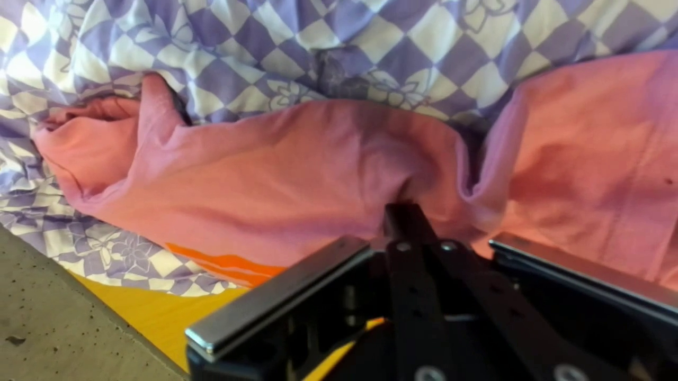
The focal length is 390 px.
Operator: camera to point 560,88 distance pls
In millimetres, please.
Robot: 141mm.
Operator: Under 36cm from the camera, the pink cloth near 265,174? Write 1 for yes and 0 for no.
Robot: 1
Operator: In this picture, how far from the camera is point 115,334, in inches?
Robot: 13.3in.
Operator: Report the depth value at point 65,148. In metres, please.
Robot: 0.191m.
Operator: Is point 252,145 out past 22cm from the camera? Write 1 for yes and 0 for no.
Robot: 0
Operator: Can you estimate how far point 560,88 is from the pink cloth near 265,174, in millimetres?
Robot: 119mm.
